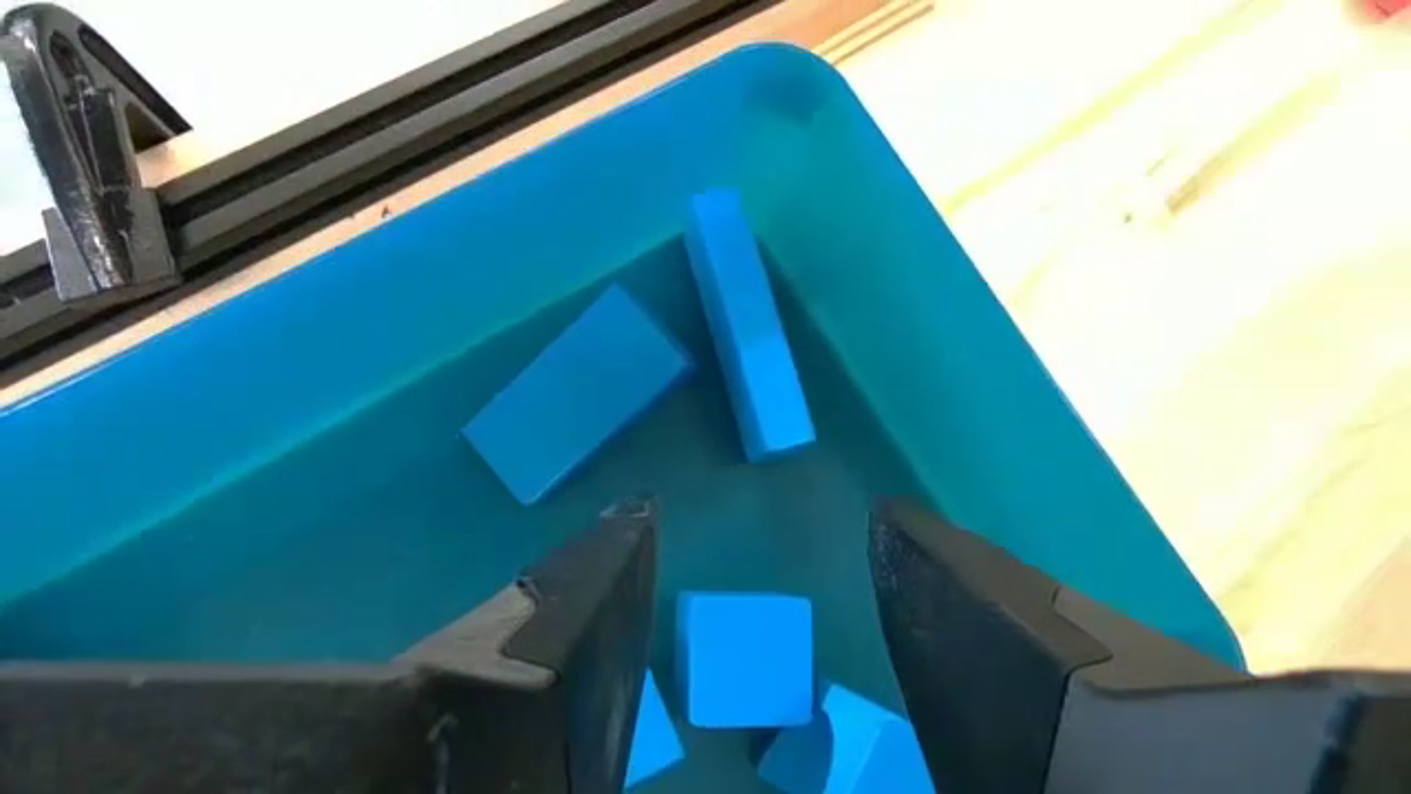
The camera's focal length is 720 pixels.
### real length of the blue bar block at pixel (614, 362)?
60mm

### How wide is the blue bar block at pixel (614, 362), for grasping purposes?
29mm

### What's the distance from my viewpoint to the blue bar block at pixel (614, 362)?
196mm

